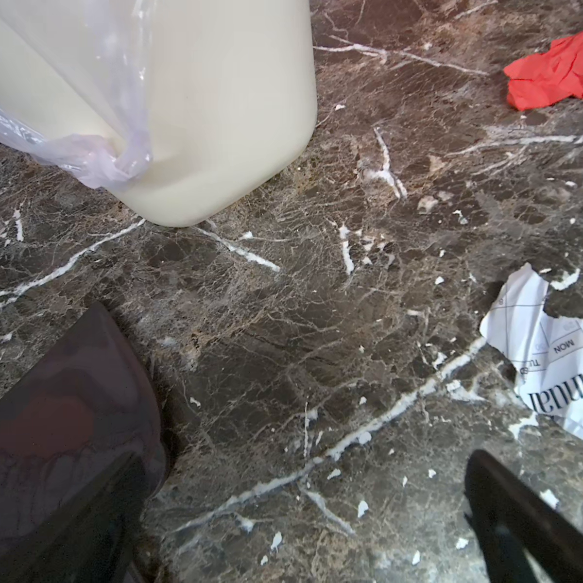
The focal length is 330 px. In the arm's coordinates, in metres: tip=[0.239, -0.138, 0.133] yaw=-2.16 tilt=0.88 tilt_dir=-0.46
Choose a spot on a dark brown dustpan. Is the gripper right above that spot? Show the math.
Dark brown dustpan: pixel (43, 480)
Spot straight below the gripper: (330, 448)
Gap right in the image: about -0.206 m
Gap up in the image: about -0.019 m
Image right, in the arm's axes = (cos(yaw), sin(yaw)) = (cos(-2.16), sin(-2.16)) = (-0.556, -0.831)
Image up, in the arm's axes = (-sin(yaw), cos(yaw)) = (0.831, -0.556)
Move = gap right * image right + gap up * image up = -0.206 * (-0.556, -0.831) + (-0.019) * (0.831, -0.556) = (0.099, 0.182) m
Goal = tip + move = (0.239, -0.138) + (0.099, 0.182) = (0.338, 0.044) m
Length of the move = sqrt(0.099^2 + 0.182^2) = 0.207 m
Lined up (within 0.02 m)? 0.207 >= 0.02, so no
